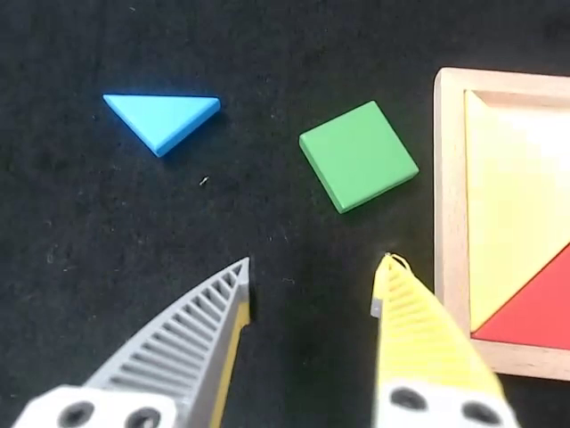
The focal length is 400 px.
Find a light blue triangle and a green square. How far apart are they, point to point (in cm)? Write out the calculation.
Light blue triangle: pixel (164, 119), depth ≈ 16.4 cm
Green square: pixel (358, 153), depth ≈ 15.9 cm
Offset in the image plane ≈ 7.9 cm
Depth offset = 16.4 − 15.9 = 0.5 cm
Distance = √(offset in the image plane² + depth offset²) = √(7.9² + 0.5²) = 7.9 cm
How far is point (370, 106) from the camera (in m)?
0.164
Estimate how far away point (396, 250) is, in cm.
15.8
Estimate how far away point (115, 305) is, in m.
0.153
